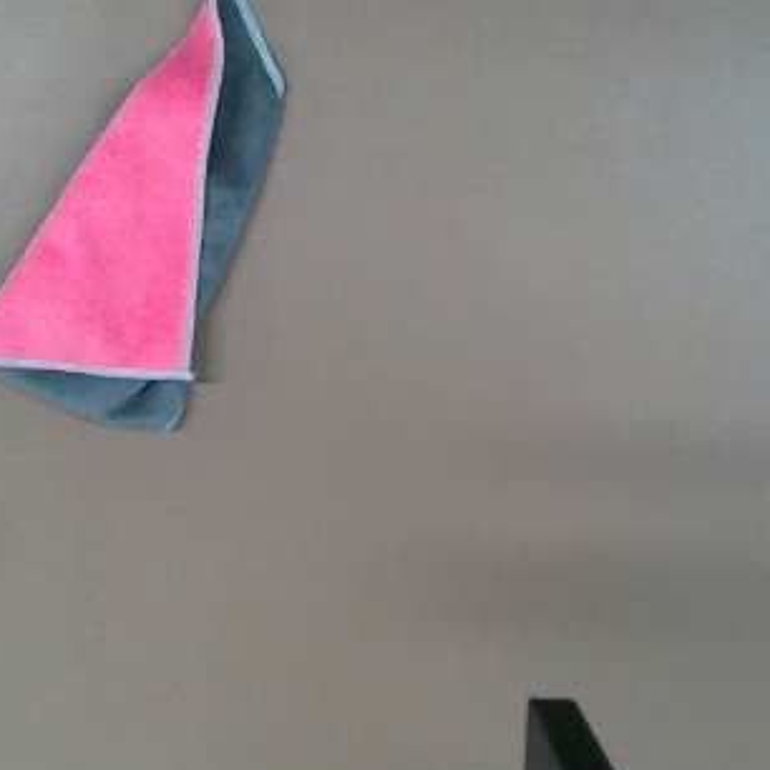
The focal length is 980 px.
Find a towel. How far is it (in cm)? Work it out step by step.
Pixel: (86, 328)
Edge pixels: (50, 401), (283, 79)
Span in the image = √((283 - 50)² + (401 - 79)²) = 397 px
Real span ≈ 22.6 cm
Distance from the camera = focal length × real span / span in the image = 980 × 22.6 / 397 = 55.8 cm
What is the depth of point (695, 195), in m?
0.56
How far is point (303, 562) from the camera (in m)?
0.59
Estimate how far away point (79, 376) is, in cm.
56.0
